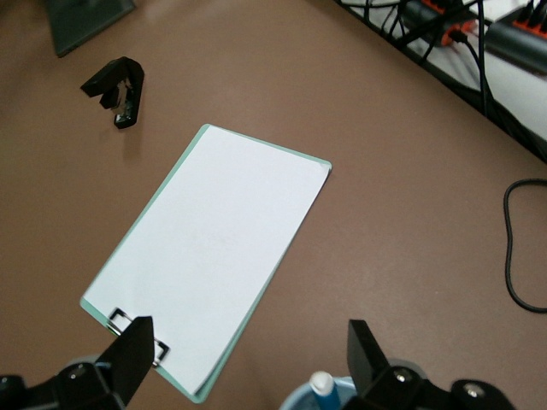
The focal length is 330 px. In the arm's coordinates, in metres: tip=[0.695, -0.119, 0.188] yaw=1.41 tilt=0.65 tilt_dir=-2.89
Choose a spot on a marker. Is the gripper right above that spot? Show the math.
Marker: pixel (321, 382)
Where the gripper would land: (319, 348)
Error right in the picture: about 0.018 m
Error up in the picture: about -0.026 m
Picture right, in the arm's axes = (cos(yaw), sin(yaw)) = (cos(1.41), sin(1.41)) = (0.160, 0.987)
Picture up, in the arm's axes = (-sin(yaw), cos(yaw)) = (-0.987, 0.160)
Move = error right * picture right + error up * picture up = 0.018 * (0.160, 0.987) + (-0.026) * (-0.987, 0.160) = (0.029, 0.014) m
Target = tip + move = (0.695, -0.119) + (0.029, 0.014) = (0.724, -0.105) m
Distance to move = sqrt(0.029^2 + 0.014^2) = 0.032 m
Lined up (within 0.02 m)? 0.032 >= 0.02, so no
